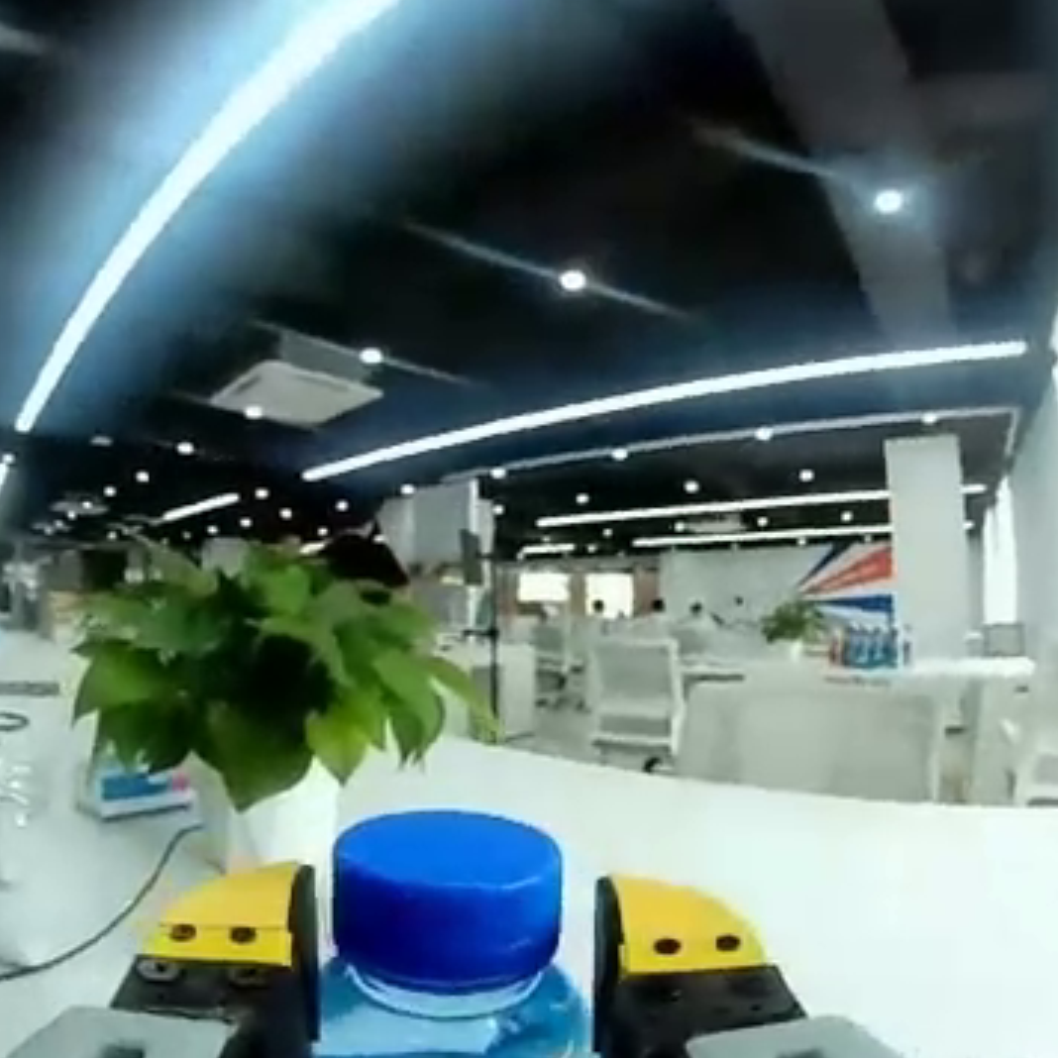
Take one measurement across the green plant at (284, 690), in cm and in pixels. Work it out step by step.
Actual size ≈ 19.4 cm
Edges: (282, 790), (288, 555)
Size in pixels = √((288 − 282)² + (790 − 555)²) = 235 px
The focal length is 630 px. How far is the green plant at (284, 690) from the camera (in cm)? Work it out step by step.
Depth = focal length × actual size / size in pixels = 630 × 19.4 / 235 = 52.0 cm
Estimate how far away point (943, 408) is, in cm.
351.8
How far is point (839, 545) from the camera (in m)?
4.336
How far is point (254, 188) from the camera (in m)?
2.342
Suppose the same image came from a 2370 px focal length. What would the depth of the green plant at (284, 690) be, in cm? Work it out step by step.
Depth = focal length × actual size / size in pixels = 2370 × 19.4 / 235 = 195.7 cm
